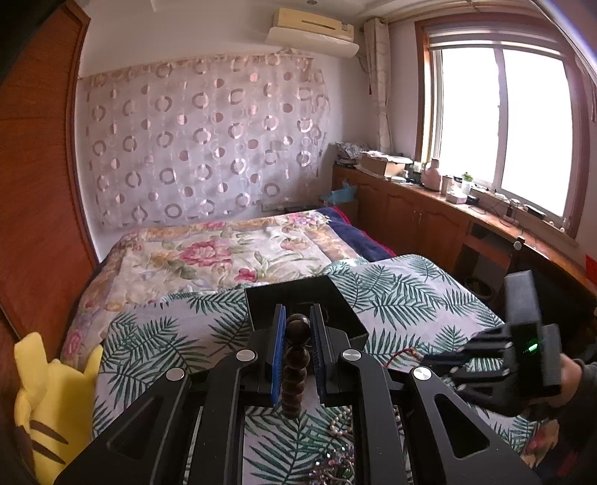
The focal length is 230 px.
Question: Determine whether the point at (298, 384) is located at a distance greater than 0.3 m from the camera. Answer yes or no.
Answer: no

Question: Distance of the point at (363, 106) from the lens? Roughly is fine.
Answer: ~2.0 m

Question: Pick the nearer of the point at (153, 252) and the point at (244, 159).
Answer: the point at (153, 252)

Question: What distance separates the point at (409, 94) from the camera? Roughly is fine.
Answer: ~1.5 m

Question: Work out which of the point at (156, 274) and the point at (218, 126) is closer to the camera.
Answer: the point at (156, 274)

Question: Based on this photo, what's the distance between the point at (409, 94) and the point at (218, 126)? Roughly is fine.
Answer: ~1.8 m

Question: Please determine how far apart the point at (244, 159) and the point at (153, 252) are. Roughly is fine.
Answer: ~1.2 m

